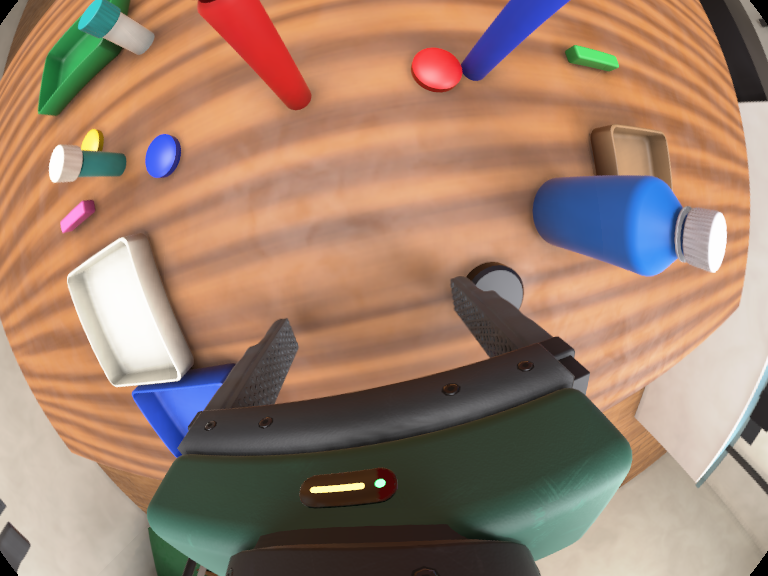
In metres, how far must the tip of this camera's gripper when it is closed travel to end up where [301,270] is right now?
0.061

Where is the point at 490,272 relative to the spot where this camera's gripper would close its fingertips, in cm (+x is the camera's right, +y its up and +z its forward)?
(8.4, 2.9, 0.4)

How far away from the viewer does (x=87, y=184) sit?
6.08 inches

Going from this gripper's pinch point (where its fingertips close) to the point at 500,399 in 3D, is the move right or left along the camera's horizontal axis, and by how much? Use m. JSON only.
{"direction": "right", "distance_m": 0.035}

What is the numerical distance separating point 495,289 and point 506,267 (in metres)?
0.018

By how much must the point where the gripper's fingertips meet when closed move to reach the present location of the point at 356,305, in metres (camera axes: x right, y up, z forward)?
(-0.012, 0.005, 0.022)

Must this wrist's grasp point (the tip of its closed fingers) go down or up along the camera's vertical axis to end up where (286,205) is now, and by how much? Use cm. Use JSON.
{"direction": "up", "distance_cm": 7.6}

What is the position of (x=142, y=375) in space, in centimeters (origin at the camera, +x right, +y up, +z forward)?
(-24.8, -9.0, 20.2)

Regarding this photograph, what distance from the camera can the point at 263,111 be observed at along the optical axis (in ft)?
0.525

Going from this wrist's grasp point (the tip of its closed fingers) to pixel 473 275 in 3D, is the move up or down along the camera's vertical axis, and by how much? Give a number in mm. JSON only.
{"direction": "up", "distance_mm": 27}

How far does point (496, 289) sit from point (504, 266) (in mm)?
18

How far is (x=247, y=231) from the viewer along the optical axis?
0.608 ft

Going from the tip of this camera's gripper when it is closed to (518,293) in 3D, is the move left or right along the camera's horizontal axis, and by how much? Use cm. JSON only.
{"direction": "right", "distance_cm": 11.0}

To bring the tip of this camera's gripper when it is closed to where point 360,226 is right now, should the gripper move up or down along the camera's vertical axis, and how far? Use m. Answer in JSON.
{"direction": "up", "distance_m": 0.060}

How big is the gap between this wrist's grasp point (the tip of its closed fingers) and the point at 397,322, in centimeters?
3.5

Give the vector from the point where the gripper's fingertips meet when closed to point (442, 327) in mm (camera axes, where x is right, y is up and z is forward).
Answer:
(55, -13, 31)

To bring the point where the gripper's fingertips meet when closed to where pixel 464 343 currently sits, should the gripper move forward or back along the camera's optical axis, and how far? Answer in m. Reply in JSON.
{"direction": "forward", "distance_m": 0.037}

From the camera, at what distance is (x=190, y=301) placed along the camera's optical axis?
0.198 meters

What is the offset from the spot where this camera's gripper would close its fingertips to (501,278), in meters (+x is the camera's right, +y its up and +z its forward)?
(0.093, 0.025, 0.006)

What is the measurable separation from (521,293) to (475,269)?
4.1 centimetres
